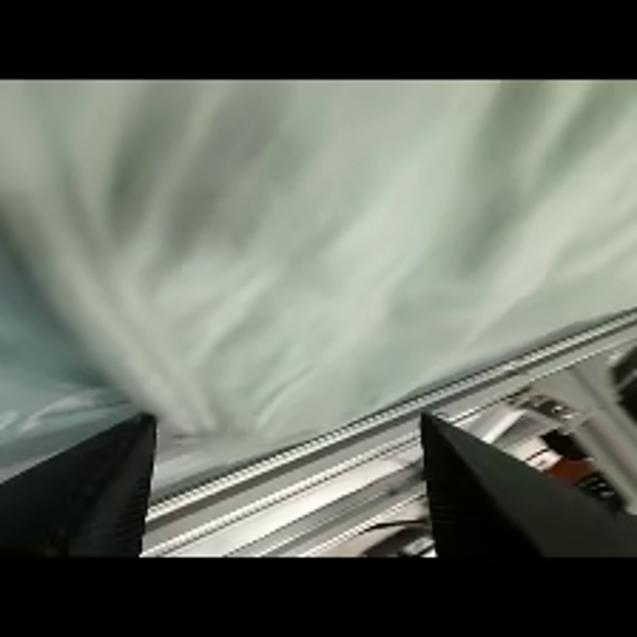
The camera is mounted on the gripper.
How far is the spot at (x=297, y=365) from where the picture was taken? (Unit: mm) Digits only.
207
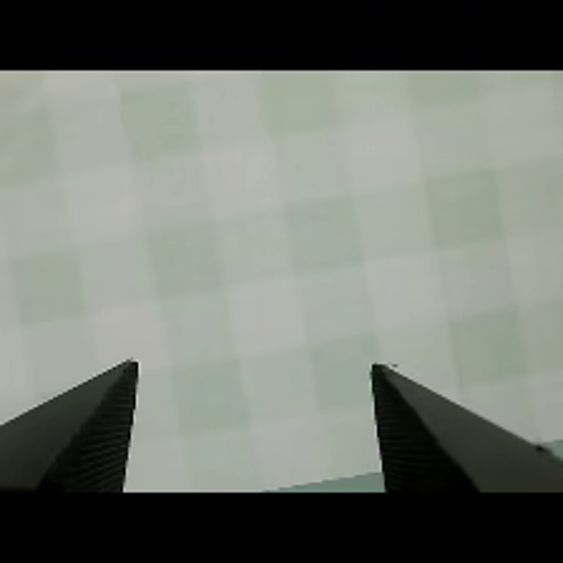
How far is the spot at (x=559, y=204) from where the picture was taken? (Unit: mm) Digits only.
326
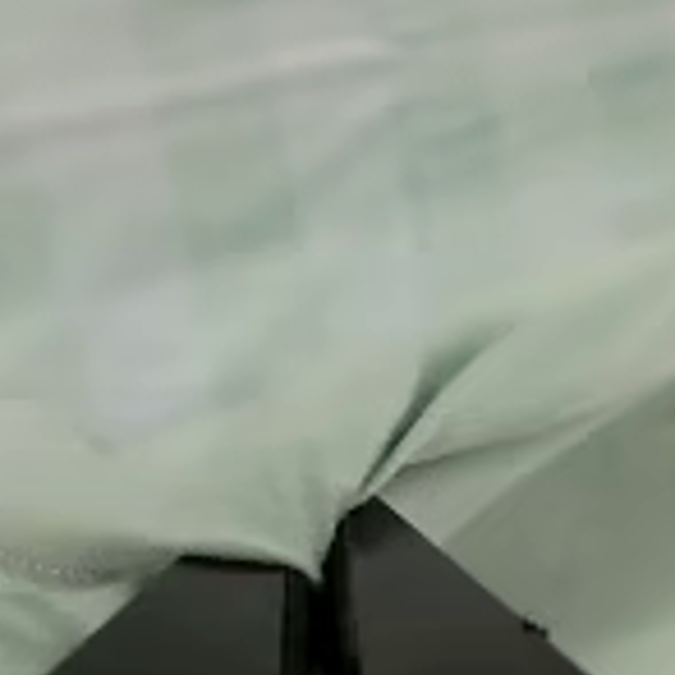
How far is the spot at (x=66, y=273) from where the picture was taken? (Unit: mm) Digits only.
320
